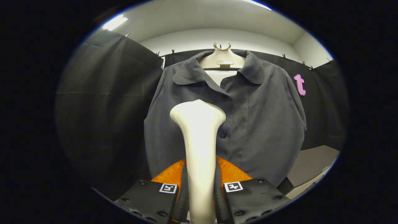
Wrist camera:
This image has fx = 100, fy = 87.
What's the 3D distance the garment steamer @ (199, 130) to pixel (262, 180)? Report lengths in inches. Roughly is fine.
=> 4
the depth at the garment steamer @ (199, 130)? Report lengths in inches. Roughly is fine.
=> 5
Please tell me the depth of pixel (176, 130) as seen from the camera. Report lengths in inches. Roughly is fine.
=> 10
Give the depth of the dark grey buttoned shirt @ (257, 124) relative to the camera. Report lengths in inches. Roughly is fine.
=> 8
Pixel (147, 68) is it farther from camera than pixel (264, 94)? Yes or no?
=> yes
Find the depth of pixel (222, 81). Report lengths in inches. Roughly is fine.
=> 10
